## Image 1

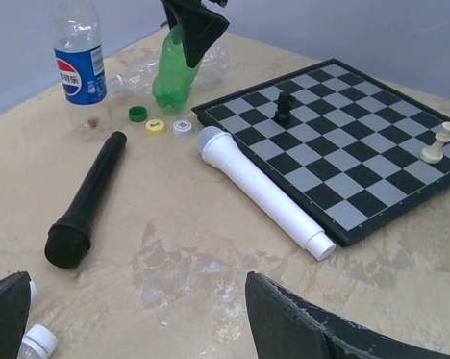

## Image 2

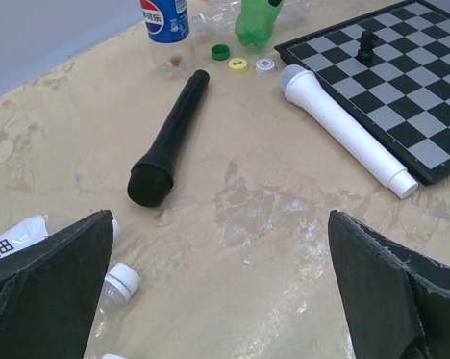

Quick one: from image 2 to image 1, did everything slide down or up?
Down
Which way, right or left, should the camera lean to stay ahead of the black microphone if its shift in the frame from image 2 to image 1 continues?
Left
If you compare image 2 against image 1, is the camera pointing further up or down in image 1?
Up
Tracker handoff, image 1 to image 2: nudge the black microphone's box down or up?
Up
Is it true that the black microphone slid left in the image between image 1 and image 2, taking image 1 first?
No
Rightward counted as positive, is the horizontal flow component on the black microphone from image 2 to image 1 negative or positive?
Negative
